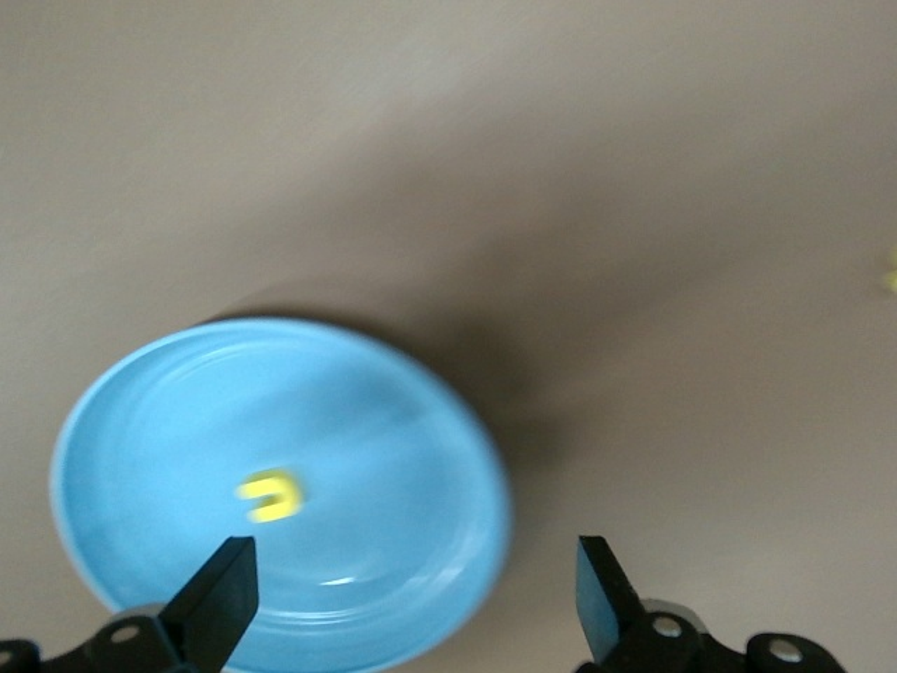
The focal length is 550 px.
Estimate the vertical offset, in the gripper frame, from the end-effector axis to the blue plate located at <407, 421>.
up 2.0 centimetres
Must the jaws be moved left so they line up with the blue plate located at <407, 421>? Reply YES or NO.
YES
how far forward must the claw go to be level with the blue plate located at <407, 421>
7.9 centimetres
